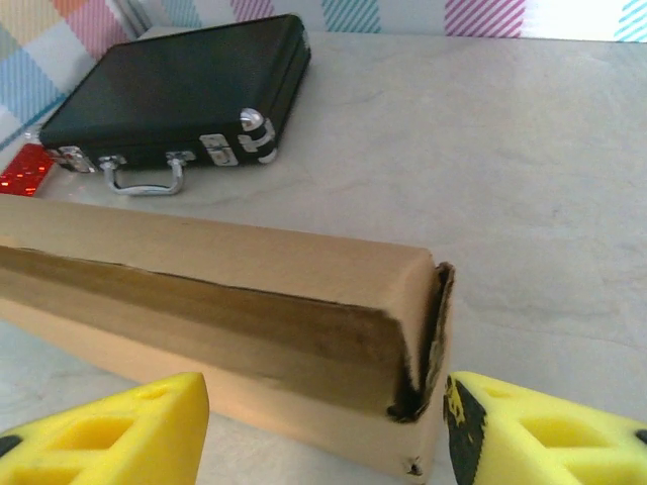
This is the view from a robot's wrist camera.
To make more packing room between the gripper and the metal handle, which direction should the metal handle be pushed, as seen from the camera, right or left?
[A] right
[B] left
B

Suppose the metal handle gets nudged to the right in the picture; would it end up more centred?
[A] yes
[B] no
A

